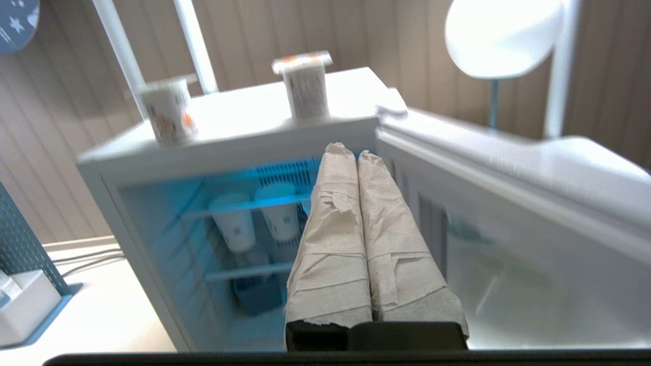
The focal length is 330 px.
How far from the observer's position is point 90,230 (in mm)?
1090

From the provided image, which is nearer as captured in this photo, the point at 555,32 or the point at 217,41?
the point at 555,32

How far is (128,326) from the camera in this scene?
73.0 centimetres

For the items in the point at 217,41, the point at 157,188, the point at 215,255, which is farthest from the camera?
the point at 217,41

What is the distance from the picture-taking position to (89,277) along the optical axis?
3.018ft

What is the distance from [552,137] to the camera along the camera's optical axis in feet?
2.258

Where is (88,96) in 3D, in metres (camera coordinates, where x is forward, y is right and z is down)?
(0.887, -0.641, -0.237)

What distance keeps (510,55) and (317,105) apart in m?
0.446

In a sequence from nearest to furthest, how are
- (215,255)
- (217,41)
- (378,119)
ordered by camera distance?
(378,119) → (215,255) → (217,41)

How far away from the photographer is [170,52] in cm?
83.2

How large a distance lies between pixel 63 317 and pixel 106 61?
0.639 metres

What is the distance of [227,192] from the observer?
57.9cm

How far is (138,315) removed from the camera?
2.477ft

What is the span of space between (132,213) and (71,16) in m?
0.687

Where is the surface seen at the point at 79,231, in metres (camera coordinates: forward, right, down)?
(1.087, -0.815, 0.153)

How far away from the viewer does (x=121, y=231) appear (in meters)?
0.417

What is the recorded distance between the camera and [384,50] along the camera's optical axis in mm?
816

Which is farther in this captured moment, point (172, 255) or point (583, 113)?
point (583, 113)

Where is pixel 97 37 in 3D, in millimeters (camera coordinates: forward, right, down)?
(814, -566, -364)

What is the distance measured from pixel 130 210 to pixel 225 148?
16.3cm

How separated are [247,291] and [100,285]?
52.2cm

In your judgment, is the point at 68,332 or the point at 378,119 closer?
the point at 378,119

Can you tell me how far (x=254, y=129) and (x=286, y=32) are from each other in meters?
0.546
